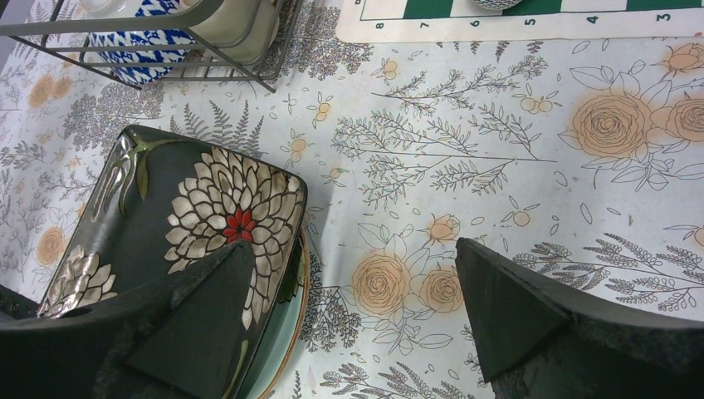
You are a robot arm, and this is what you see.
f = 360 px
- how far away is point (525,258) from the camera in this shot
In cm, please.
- Roughly 21.2 cm from the viewpoint.
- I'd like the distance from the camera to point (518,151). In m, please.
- It's 0.229 m away.
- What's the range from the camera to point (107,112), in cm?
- It's roughly 39.4 cm from the lens.
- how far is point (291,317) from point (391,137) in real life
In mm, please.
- Around 143 mm, point to point.
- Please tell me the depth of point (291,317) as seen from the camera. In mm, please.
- 228 mm or so.
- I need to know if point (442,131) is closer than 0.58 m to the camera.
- yes
